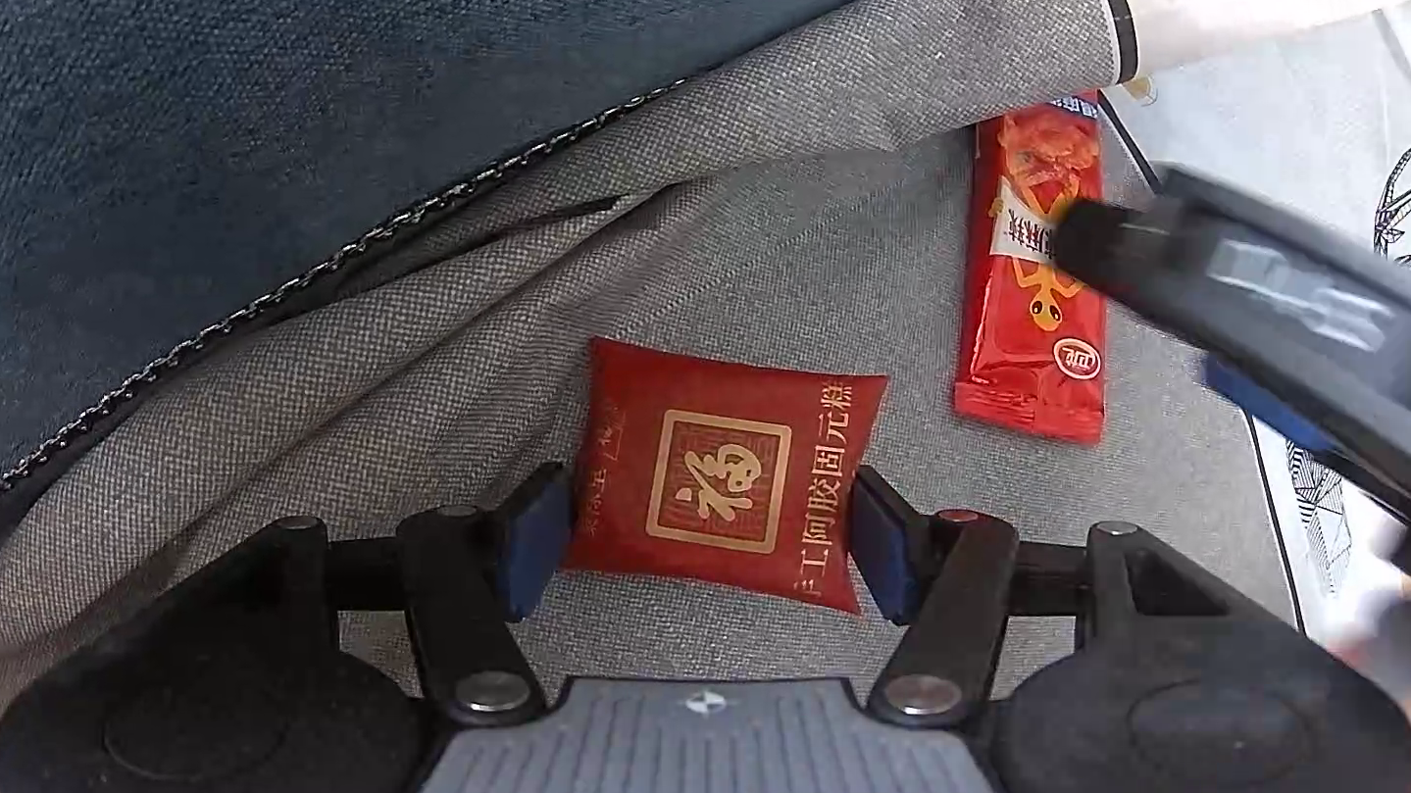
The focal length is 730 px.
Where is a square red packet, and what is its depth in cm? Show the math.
Location: (711, 470)
Endpoints: (710, 580), (738, 364)
Span in the image = √((738 - 710)² + (580 - 364)²) = 218 px
Real span ≈ 4.3 cm
Distance from the camera = focal length × real span / span in the image = 730 × 4.3 / 218 = 14.4 cm
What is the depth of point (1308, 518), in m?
0.267
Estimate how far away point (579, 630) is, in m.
0.156
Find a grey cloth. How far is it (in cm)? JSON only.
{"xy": [755, 218], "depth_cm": 18.8}
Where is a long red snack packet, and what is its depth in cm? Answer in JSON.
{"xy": [1033, 341], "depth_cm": 20.9}
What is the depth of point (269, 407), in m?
0.114
